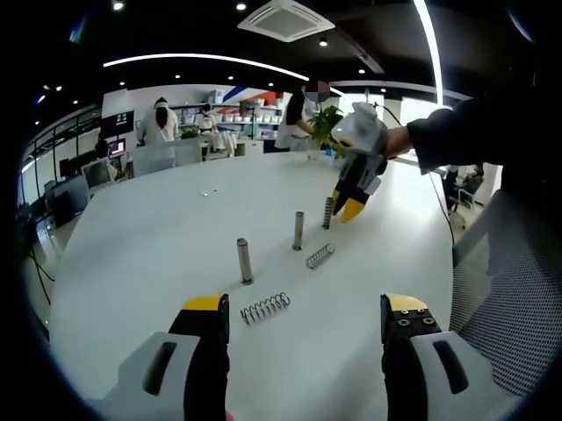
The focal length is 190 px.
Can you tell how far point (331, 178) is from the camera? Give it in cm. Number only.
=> 71.1
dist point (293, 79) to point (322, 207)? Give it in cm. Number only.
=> 513.8
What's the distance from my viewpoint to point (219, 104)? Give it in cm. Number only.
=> 339.3
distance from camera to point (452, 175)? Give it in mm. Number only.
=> 2286
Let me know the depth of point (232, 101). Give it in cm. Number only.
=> 372.9
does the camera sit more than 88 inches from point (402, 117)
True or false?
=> True
